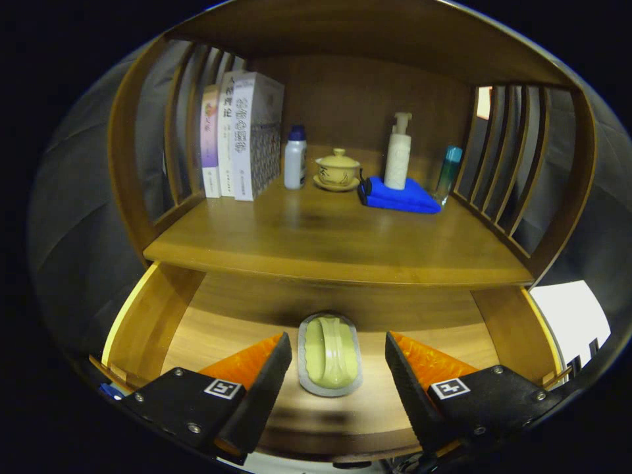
Compute the depth of the folded blue cloth located at (401, 196) in camera coordinates.
[A] 172mm [B] 86mm [C] 688mm [D] 344mm
D
What's the distance to the pump bottle located at (398, 153) from the camera position?
[A] 358mm [B] 556mm
A
Give the depth of the blue cap located at (297, 133) relative to the camera.
[A] 74mm [B] 688mm [C] 156mm [D] 327mm
D
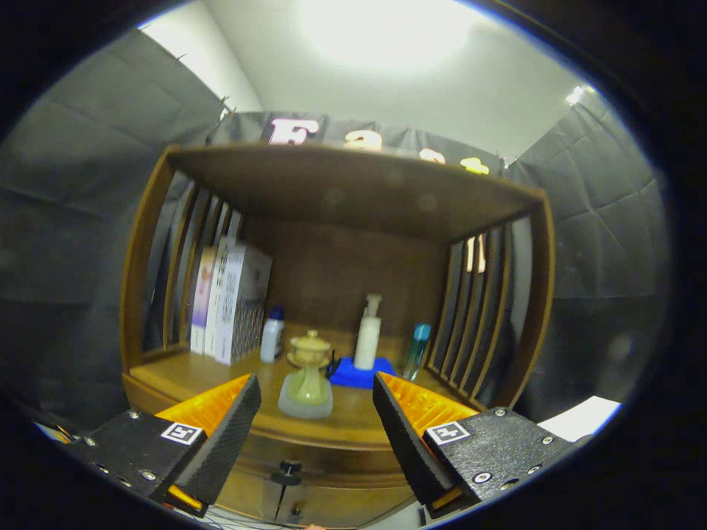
Compute the depth of the wooden cabinet located at (346, 309) in camera coordinates.
[A] 566mm [B] 389mm
A
What's the distance to the tan lidded cup located at (310, 349) from the camera position?
[A] 185mm [B] 121mm [C] 430mm [D] 282mm
C
Give the depth of the blue tray located at (362, 374) relative to the camera.
[A] 212mm [B] 408mm
B
